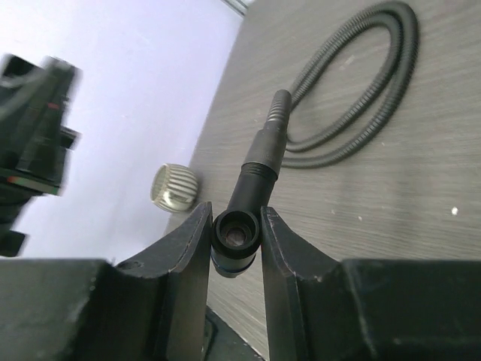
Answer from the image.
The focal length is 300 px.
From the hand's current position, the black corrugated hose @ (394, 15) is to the right.
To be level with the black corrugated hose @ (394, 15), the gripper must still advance 0.273 m.
